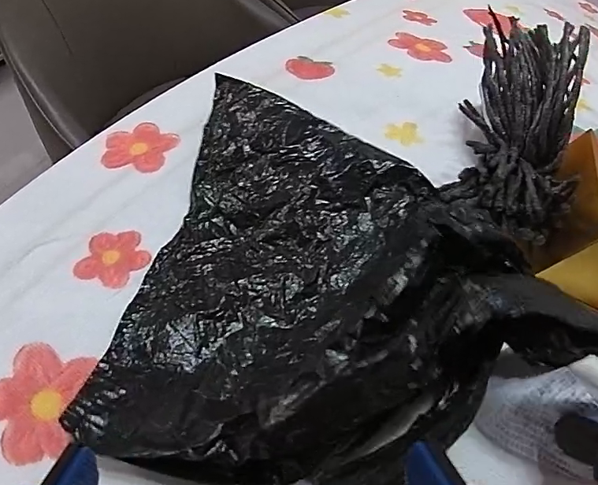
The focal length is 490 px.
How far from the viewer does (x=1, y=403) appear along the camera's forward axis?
15.8 cm

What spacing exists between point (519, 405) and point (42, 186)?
258 millimetres

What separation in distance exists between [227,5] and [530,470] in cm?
85.3

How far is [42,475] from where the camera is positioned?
14.2cm

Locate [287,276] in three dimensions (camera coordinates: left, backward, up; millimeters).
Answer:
(5, -189, -13)

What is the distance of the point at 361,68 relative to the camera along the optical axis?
34.2 centimetres

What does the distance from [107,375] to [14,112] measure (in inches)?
71.38

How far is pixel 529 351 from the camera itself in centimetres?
15.3

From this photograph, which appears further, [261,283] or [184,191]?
[184,191]

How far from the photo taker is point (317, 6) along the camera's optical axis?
104.6cm

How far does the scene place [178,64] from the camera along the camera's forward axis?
80.5 cm

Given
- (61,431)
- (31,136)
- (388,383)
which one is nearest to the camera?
(388,383)

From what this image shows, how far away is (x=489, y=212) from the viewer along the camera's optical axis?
212mm

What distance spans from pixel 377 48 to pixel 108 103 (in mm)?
513

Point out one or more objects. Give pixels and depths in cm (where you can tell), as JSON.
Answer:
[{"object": "crumpled black trash bag", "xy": [295, 301]}, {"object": "wrapper", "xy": [532, 409], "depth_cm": 17.2}]

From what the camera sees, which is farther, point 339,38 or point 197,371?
point 339,38

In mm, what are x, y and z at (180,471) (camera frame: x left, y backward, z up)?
(40, -146, -77)

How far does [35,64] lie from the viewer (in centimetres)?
53.5
